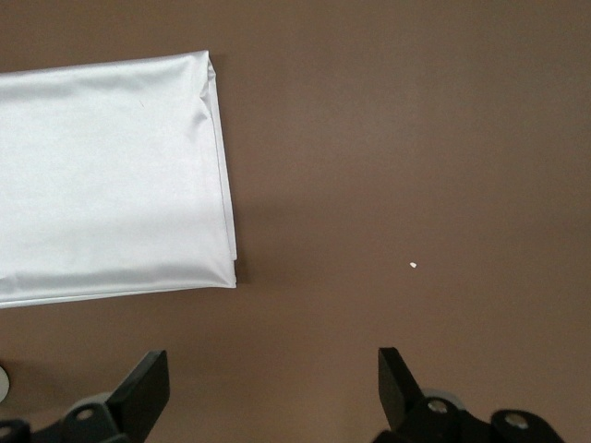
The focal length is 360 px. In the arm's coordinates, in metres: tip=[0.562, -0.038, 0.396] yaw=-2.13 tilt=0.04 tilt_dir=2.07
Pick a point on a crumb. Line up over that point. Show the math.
Crumb: pixel (414, 265)
Where the gripper would land: (293, 223)
Error right in the picture ≈ 0.189 m
Error up in the picture ≈ -0.070 m
Picture right, in the arm's axes = (cos(yaw), sin(yaw)) = (cos(-2.13), sin(-2.13)) = (-0.531, -0.848)
Picture up, in the arm's axes = (-sin(yaw), cos(yaw)) = (0.848, -0.531)
Move = error right × picture right + error up × picture up = 0.189 × (-0.531, -0.848) + (-0.070) × (0.848, -0.531) = (-0.160, -0.123) m
Goal = tip + move = (0.562, -0.038) + (-0.160, -0.123) = (0.402, -0.161) m
Length of the move = √((-0.160)² + (-0.123)²) = 0.202 m
Already lined up (within 0.02 m)? 0.202 ≥ 0.02, so no
